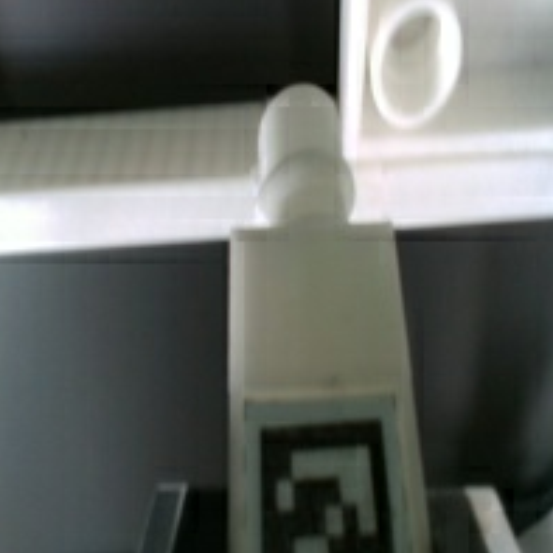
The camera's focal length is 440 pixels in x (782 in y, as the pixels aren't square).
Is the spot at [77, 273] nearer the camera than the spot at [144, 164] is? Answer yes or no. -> no
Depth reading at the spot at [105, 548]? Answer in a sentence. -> It's about 42.3 cm away.
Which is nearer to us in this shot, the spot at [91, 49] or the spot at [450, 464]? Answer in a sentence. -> That's the spot at [91, 49].
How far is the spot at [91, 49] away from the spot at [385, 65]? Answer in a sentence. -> I'd say 12.6 cm.
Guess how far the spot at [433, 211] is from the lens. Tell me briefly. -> Around 19.1 cm.
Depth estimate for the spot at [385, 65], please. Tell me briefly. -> 17.0 cm.
